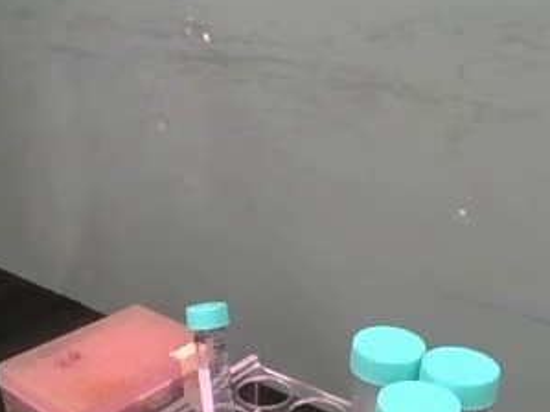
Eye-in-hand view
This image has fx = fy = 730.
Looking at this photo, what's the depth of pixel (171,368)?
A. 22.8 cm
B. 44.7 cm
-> B
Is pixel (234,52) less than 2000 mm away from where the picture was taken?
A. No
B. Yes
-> B
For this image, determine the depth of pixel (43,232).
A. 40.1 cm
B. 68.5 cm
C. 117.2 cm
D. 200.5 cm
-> C
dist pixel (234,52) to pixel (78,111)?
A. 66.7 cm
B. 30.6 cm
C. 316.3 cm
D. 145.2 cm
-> B
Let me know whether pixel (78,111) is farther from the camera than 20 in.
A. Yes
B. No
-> A
